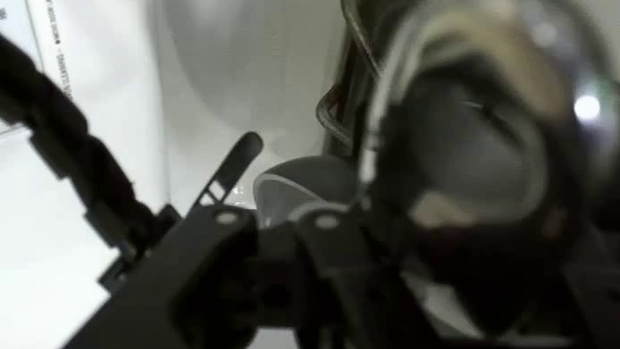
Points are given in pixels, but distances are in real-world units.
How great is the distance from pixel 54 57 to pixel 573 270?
238 millimetres

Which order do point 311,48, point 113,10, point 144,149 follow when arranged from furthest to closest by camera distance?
point 311,48
point 144,149
point 113,10

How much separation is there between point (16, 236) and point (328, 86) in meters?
0.221

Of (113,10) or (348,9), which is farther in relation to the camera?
(348,9)

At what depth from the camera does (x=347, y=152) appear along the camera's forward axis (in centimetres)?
46.2

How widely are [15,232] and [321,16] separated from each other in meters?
0.224

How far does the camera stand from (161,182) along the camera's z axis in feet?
1.244

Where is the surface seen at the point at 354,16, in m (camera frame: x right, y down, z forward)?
(0.026, -0.095, 0.388)

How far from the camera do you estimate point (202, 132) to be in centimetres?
58.3

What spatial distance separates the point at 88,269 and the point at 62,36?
0.577 feet

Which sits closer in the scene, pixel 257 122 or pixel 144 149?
pixel 144 149

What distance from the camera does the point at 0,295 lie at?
376 mm

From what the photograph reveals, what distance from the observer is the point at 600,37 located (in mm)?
281

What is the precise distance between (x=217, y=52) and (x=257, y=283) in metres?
0.417

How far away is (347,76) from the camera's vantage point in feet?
1.415

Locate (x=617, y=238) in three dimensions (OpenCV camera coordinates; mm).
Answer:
(55, 11, 122)

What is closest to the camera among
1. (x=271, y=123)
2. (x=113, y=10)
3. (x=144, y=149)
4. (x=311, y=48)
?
(x=113, y=10)

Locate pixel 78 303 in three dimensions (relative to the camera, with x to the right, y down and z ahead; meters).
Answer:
(-0.147, 0.081, 0.418)

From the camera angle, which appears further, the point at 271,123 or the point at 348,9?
the point at 271,123

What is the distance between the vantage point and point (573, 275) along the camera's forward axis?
0.103 metres

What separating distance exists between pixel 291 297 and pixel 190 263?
19mm

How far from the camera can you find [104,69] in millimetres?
297

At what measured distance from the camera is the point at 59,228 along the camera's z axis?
36.2 centimetres
